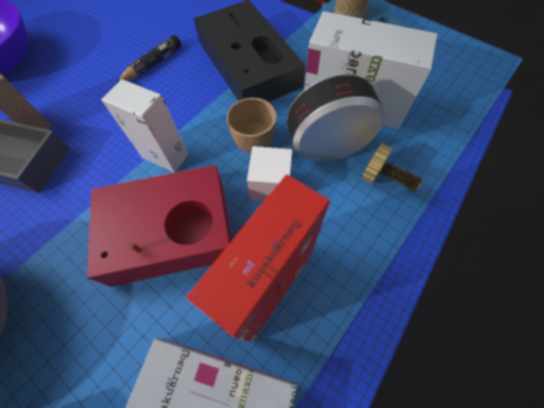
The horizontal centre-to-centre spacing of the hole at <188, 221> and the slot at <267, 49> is 222 mm.
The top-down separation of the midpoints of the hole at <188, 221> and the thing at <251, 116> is 122 mm.
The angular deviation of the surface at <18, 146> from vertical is 90°.
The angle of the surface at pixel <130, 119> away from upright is 0°.
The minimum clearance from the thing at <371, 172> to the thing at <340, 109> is 9 mm.
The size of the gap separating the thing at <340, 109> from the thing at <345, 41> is 15 mm.
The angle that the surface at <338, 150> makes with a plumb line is 0°.
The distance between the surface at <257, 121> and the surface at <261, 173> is 91 mm.
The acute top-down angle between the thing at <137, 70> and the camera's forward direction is 42°.
